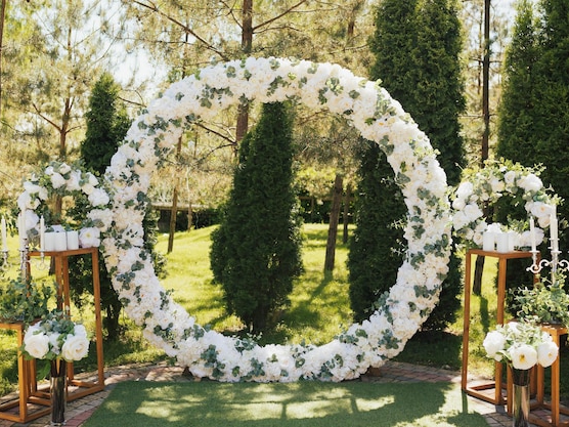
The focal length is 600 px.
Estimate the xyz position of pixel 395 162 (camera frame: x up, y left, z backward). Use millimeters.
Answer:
(464, -1006, -5478)

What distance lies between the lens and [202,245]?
51.3ft

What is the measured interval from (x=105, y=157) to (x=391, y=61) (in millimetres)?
3270

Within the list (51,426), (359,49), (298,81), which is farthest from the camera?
(359,49)

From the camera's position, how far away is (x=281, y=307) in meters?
7.50

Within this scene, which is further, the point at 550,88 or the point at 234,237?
the point at 234,237

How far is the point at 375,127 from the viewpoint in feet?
17.8

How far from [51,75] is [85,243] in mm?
6429

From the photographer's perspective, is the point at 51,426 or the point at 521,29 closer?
the point at 51,426

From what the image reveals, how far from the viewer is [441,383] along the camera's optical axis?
5.37m

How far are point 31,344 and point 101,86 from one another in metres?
3.42

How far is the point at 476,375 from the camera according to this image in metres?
5.69

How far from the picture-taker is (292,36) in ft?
30.6

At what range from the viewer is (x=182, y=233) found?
1891 centimetres

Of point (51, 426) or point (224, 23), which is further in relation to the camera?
point (224, 23)

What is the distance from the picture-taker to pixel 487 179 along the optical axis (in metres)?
5.07

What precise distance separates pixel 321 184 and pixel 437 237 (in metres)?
10.3

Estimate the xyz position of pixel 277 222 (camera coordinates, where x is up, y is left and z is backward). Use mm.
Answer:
(-106, 77, -6984)

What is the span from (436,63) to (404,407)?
11.9ft

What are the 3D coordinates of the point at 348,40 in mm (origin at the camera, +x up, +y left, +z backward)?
(2858, -1057, -9982)

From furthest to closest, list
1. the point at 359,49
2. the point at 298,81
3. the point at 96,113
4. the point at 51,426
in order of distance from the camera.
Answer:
the point at 359,49 → the point at 96,113 → the point at 298,81 → the point at 51,426

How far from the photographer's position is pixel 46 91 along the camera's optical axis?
34.0ft

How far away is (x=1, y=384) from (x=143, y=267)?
63.8 inches
